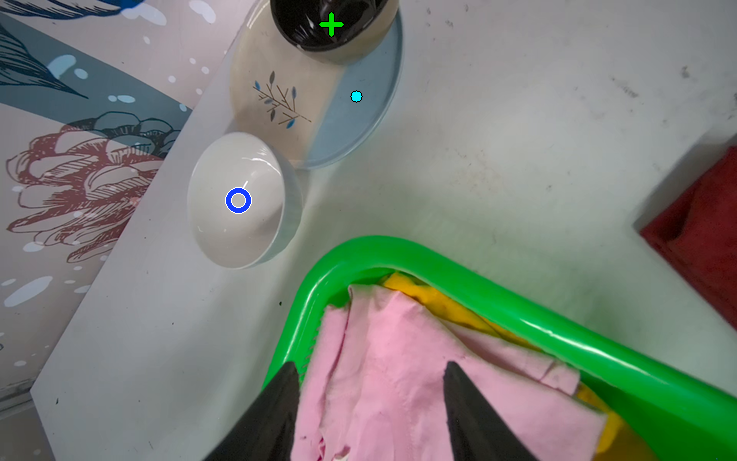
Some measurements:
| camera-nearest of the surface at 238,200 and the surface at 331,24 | The surface at 331,24. |
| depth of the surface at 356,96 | 26.4 cm. |
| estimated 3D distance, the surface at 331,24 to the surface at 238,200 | 19.5 cm. |
